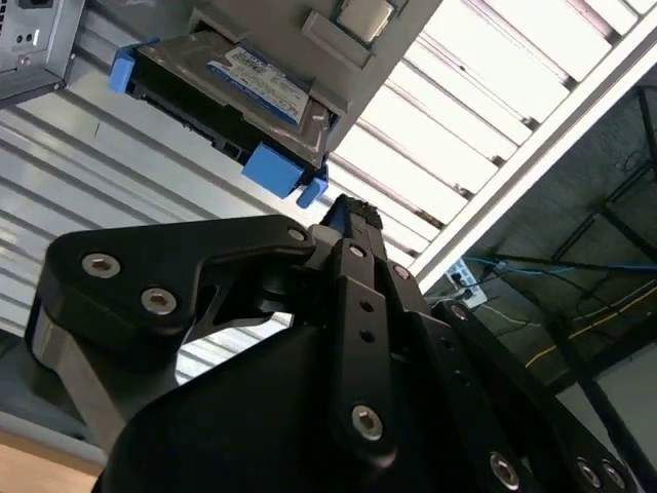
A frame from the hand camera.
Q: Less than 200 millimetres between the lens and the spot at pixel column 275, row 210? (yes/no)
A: No
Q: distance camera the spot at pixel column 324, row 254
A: 122 millimetres
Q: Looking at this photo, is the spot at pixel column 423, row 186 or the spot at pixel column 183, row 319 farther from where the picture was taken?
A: The spot at pixel column 423, row 186
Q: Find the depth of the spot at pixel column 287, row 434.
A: 64 millimetres
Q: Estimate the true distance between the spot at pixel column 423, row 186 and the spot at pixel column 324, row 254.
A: 282 millimetres
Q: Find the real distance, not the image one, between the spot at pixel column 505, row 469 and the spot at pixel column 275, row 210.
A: 355 millimetres
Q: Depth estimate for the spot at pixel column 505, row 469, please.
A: 66 millimetres
